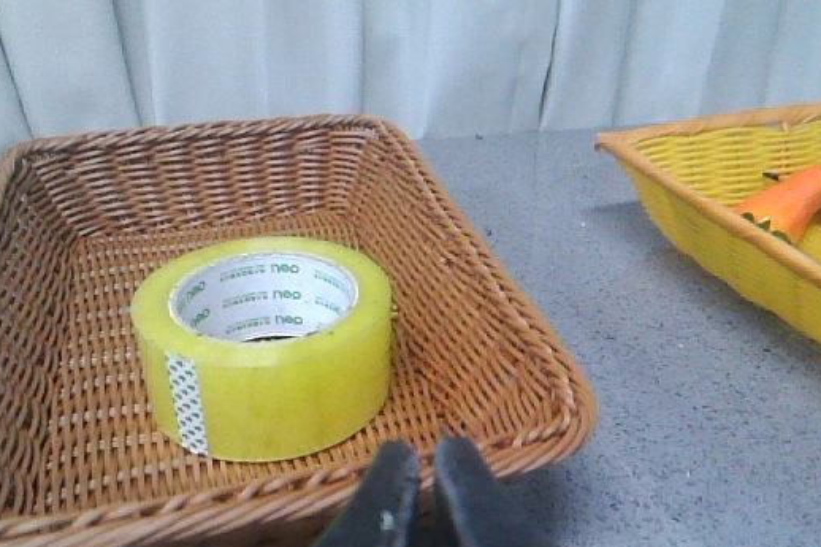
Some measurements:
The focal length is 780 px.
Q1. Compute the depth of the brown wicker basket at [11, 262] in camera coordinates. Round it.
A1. About 39 centimetres.

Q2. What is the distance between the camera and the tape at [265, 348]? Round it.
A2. About 31 centimetres.

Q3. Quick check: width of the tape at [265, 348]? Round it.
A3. About 10 centimetres.

